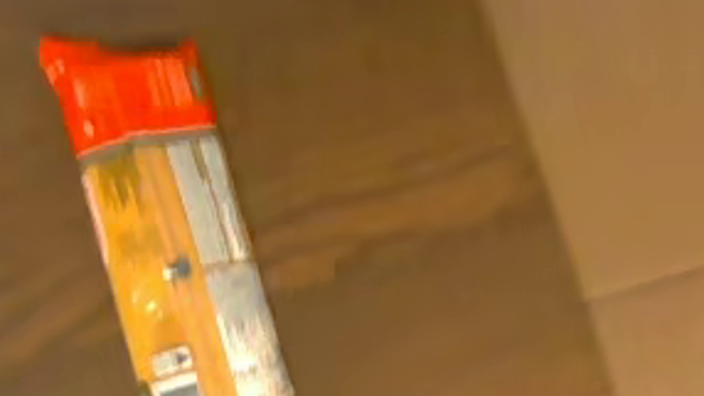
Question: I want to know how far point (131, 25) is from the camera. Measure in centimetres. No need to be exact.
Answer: 51

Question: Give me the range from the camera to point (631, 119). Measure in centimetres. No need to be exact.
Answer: 52

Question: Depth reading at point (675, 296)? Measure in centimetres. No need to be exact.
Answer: 52

